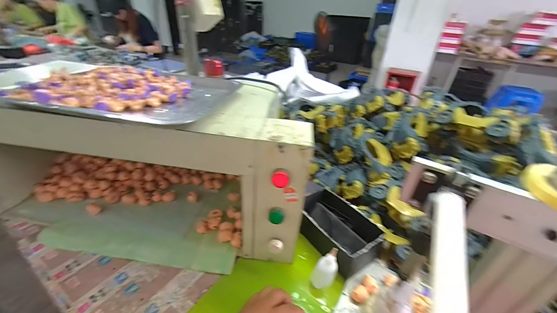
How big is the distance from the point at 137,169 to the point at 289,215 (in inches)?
18.56

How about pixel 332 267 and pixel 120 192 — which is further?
pixel 120 192

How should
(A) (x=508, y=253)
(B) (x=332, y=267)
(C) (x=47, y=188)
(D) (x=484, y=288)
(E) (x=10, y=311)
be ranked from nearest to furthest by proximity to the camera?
(A) (x=508, y=253), (D) (x=484, y=288), (B) (x=332, y=267), (C) (x=47, y=188), (E) (x=10, y=311)

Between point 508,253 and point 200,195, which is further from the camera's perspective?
point 200,195

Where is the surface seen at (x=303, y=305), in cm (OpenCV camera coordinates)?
(4.4, 26.1, 42.5)

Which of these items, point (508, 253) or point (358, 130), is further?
point (358, 130)

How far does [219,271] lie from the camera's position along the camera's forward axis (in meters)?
0.473

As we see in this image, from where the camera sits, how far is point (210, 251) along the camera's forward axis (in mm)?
499

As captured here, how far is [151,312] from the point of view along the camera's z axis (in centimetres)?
41.1

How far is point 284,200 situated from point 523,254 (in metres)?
0.300

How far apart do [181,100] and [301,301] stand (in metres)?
0.441

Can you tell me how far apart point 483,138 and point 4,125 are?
0.957 metres

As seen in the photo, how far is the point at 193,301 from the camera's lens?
17.04 inches

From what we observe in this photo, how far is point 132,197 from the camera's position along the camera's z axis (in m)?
0.622

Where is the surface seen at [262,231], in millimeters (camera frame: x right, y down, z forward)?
(-30, 138, 450)

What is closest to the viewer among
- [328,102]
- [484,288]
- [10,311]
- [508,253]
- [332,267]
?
[508,253]

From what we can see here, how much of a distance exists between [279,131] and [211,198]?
34.2 cm

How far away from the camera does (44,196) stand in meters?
0.610

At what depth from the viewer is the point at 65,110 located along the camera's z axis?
362 mm

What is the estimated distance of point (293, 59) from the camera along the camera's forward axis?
3.285ft

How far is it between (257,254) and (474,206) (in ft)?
1.190

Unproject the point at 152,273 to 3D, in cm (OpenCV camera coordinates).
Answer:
(-24.4, 22.7, 47.2)

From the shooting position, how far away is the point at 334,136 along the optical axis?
694 mm
